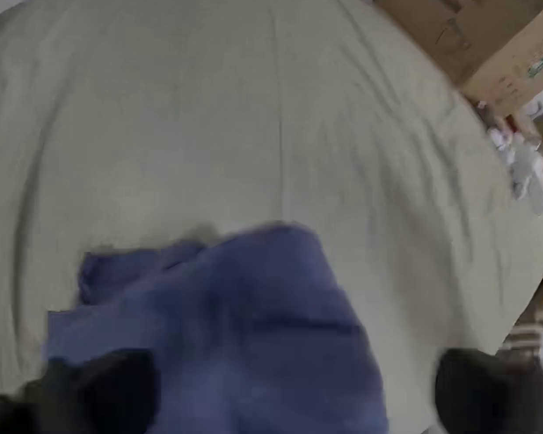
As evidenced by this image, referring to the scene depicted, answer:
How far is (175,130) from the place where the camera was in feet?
0.704

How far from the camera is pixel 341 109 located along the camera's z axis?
11.63 inches

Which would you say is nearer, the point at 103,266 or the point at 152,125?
the point at 103,266

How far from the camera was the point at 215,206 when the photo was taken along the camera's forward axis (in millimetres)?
199

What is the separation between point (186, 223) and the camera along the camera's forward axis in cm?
18.7

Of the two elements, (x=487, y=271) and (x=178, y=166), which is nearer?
(x=178, y=166)

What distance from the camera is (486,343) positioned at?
23.2cm

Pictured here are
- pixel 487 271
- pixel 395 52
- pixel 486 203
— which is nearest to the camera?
pixel 487 271

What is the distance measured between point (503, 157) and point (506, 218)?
0.908 ft

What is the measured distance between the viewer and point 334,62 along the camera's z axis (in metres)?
0.342

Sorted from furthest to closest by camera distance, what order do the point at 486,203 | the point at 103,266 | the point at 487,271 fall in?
1. the point at 486,203
2. the point at 487,271
3. the point at 103,266

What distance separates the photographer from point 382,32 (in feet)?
1.686

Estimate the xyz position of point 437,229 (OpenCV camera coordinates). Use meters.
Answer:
(0.210, 0.013, 0.272)

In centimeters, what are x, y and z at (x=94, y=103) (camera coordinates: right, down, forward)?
(-18.3, -11.8, 20.1)

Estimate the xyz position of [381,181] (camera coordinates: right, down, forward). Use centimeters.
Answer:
(12.5, -4.3, 26.8)

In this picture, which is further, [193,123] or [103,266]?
[193,123]

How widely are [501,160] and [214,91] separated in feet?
2.484

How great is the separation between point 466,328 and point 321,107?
0.337 meters

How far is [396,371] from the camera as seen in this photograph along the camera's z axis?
0.186 meters

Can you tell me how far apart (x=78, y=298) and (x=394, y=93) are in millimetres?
497

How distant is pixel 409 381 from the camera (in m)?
0.185

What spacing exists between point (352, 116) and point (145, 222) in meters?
0.268

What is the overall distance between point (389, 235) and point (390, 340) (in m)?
0.107
